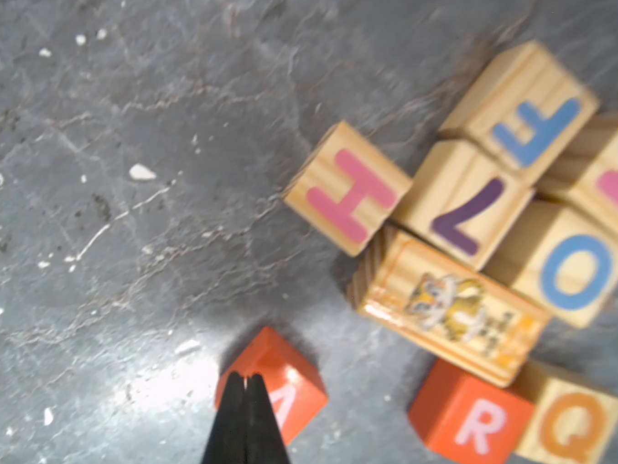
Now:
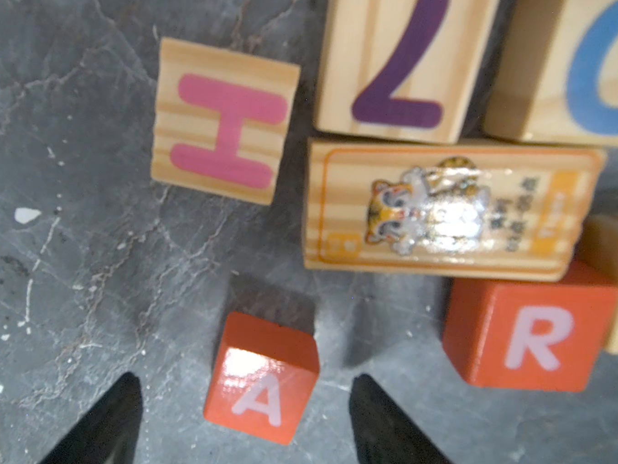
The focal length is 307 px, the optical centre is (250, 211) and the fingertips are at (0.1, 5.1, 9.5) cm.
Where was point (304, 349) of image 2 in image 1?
[316, 378]
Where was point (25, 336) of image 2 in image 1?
[64, 272]
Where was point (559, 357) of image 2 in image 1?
[489, 446]
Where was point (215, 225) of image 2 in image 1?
[289, 253]
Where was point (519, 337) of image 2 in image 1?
[470, 420]
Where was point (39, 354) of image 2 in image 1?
[67, 295]
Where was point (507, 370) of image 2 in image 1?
[455, 444]
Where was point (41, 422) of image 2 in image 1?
[19, 364]
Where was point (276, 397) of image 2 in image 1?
[287, 409]
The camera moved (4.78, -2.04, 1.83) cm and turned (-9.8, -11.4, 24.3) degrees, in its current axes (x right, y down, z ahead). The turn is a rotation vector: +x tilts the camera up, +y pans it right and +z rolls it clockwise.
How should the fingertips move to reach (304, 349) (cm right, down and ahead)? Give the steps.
Same point in image 1: (316, 378)
Lens distortion: small
Without the rotation = (316, 378) rotated by (9.8, 11.4, -24.3) degrees = (430, 273)
Parallax in x = 430 − 304 = 126 px
Pixels from centre = 430 − 250 = 180 px
Depth = (focal length × move right − pixels from centre × move ahead) / parallax = (307 × 4.78 − 180 × 1.83) / 126 = (1467.46 − 329.4) / 126 = 1138.06 / 126 = 9.0 cm
Right of the camera ≈ 1.6 cm
Down from the camera ≈ 3.8 cm
From the fingertips = (right, down, depth) − fingertips = (1.6, 3.8, 9.0) − (0.1, 5.1, 9.5) = (1.5, -1.3, -0.5) cm
Is that point where the fingertips would close? maybe
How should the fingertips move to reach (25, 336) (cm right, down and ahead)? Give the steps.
Same point in image 1: (64, 272)
Lens distortion: small
Without the rotation = (64, 272) rotated by (9.8, 11.4, -24.3) degrees = (168, 268)
Parallax in x = 168 − 25 = 143 px
Pixels from centre = 168 − 250 = -82 px
Depth = (focal length × move right − pixels from centre × move ahead) / parallax = (307 × 4.78 − (-82) × 1.83) / 143 = (1467.46 − (-150.06)) / 143 = 1617.52 / 143 = 11.3 cm
Right of the camera ≈ -8.3 cm
Down from the camera ≈ 4.3 cm
From the fingertips = (right, down, depth) − fingertips = (-8.3, 4.3, 11.3) − (0.1, 5.1, 9.5) = (-8.4, -0.8, 1.8) cm
Is that point where the fingertips would close? no
